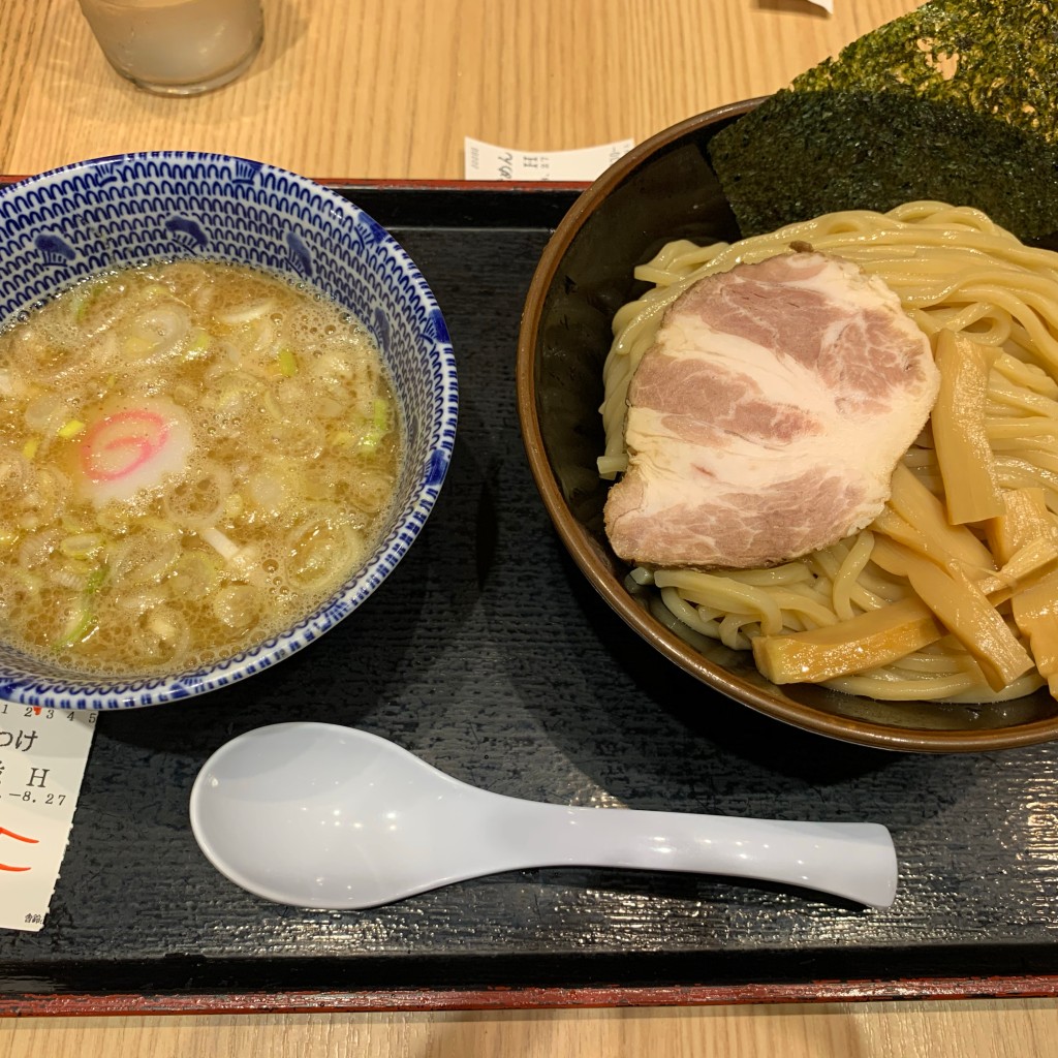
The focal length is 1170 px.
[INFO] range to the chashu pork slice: 0.270m
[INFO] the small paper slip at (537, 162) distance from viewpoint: 0.366m
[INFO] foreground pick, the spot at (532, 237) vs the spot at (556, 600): the spot at (556, 600)
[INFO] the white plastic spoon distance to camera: 0.257m
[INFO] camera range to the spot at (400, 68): 0.387m
